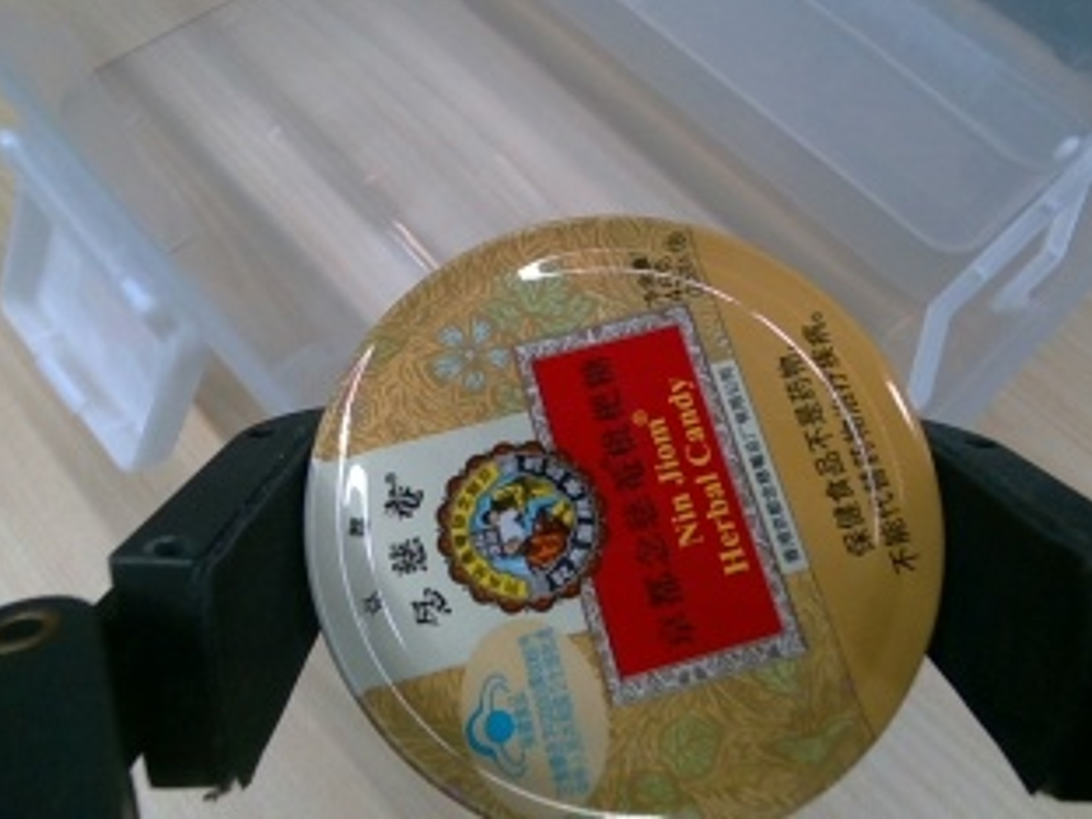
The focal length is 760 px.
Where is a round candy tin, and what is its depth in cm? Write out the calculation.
Location: (628, 547)
Edge pixels: (309, 516), (939, 516)
Apparent span = 939 − 309 = 630 px
Actual span ≈ 6.0 cm
Depth = focal length × actual span ÷ apparent span = 760 × 6.0 ÷ 630 = 7.2 cm
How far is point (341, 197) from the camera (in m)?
0.29
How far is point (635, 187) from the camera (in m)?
0.30
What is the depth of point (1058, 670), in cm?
6.5
